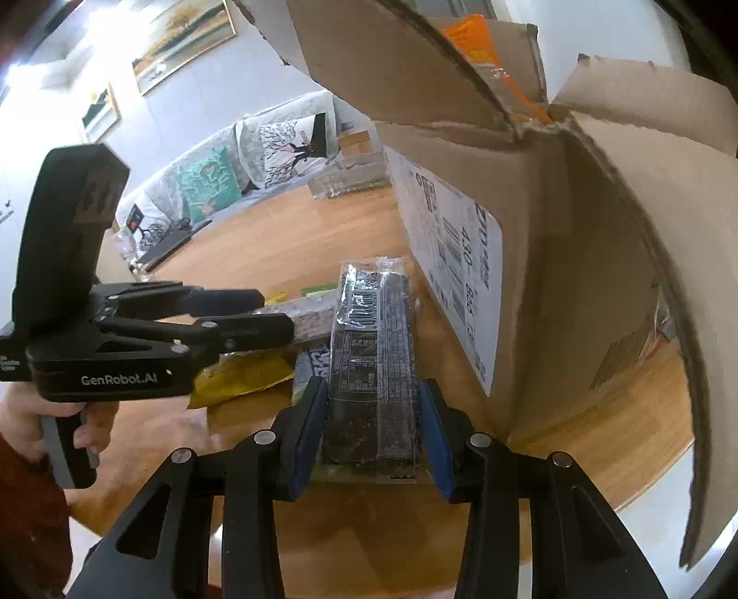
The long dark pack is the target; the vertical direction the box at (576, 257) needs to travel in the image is down.
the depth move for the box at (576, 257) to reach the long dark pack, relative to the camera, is farther
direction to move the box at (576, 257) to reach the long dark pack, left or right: left
